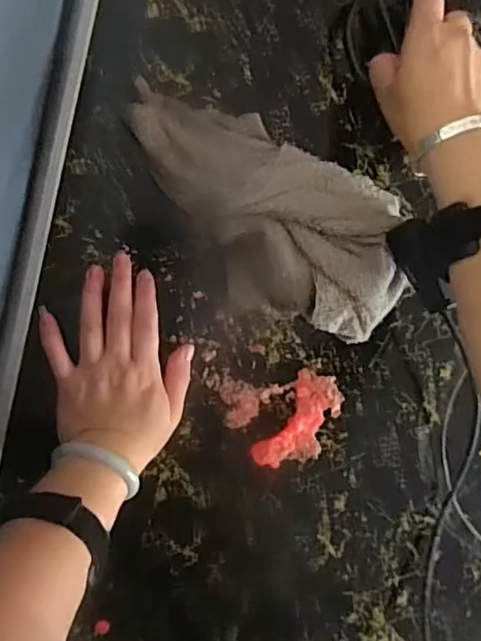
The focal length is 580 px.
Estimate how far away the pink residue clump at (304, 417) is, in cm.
48.5
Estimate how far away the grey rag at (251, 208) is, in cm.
44.4
